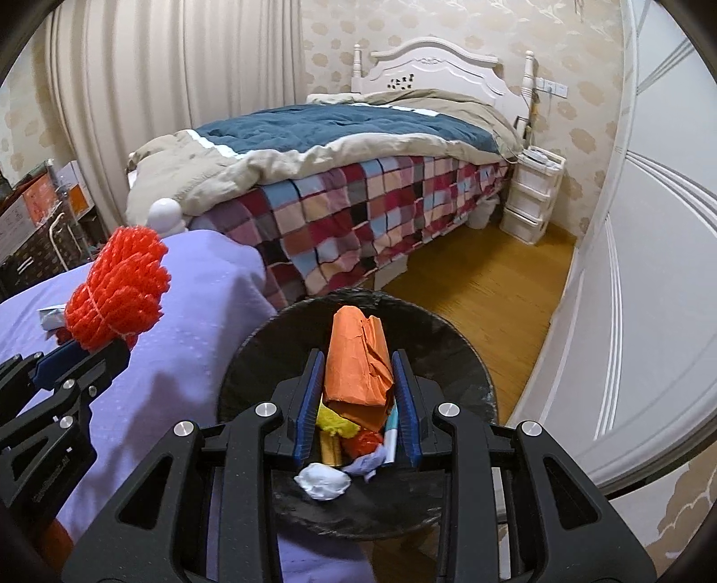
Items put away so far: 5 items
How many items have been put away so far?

So far, 5 items have been put away.

Length of the straight line joining the surface at x=291, y=266 and the surface at x=550, y=286 in metres? Digits only.

1.298

Is the open trash bin at x=448, y=354 nearer the camera than the bed at x=358, y=148, or is it the reverse?

open trash bin

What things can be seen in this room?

There is a bed, a curtain, a purple-covered surface, a round black container with assorted items in it, a small white drawer unit and robot grippers.

So how far away from us is the crumpled orange paper wad at x=358, y=363 in this picture in metres? Digits only.

0.110

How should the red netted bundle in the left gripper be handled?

Hold it firmly but gently so that it isn't squashed or dropped.

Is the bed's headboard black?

No, the headboard is white.

